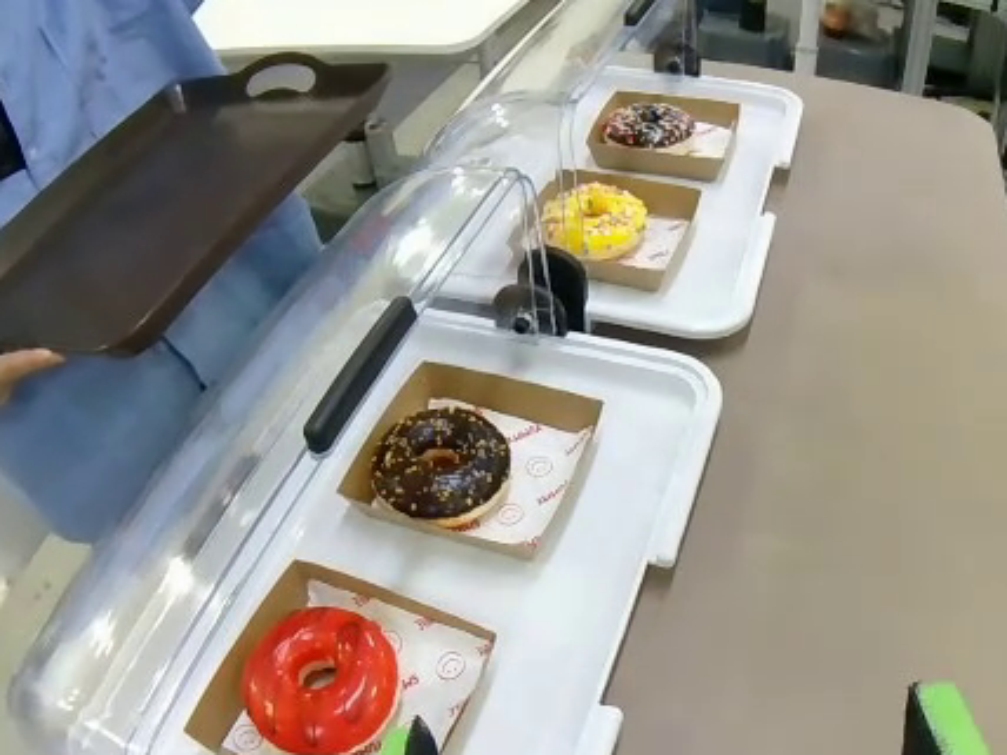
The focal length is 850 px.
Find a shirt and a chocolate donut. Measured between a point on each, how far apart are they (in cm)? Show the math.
Shirt: at (71, 424), depth ~ 53.6 cm
Chocolate donut: at (443, 459), depth ~ 54.7 cm
Difference in the image plane ~ 28.1 cm
Depth difference = 54.7 - 53.6 = 1.1 cm
Distance = sqrt(difference in the image plane**2 + depth difference**2) = sqrt(28.1**2 + 1.1**2) = 28.1 cm
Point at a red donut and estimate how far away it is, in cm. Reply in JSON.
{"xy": [323, 671], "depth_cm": 45.5}
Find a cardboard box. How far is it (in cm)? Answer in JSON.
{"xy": [568, 412], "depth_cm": 59.1}
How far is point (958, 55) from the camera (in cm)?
290.2
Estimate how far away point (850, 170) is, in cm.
83.1
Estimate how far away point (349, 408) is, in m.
0.355
